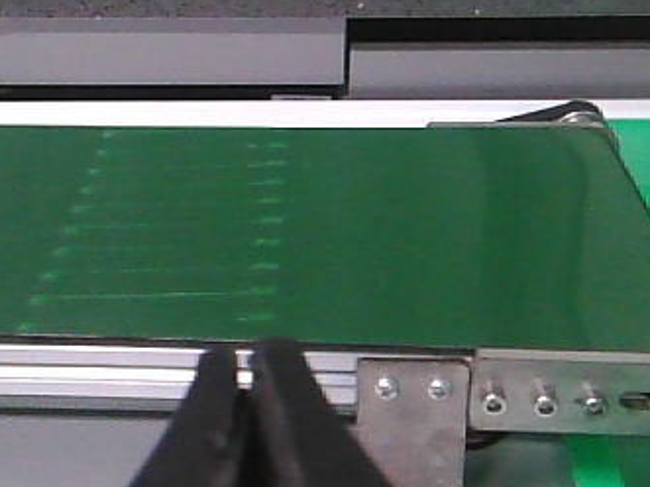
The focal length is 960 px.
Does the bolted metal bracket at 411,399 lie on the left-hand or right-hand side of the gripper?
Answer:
right
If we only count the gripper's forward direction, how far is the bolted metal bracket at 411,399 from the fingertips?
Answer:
roughly 15.0 cm
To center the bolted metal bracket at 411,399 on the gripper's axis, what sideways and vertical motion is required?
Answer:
right: 4.7 cm; down: 10.0 cm
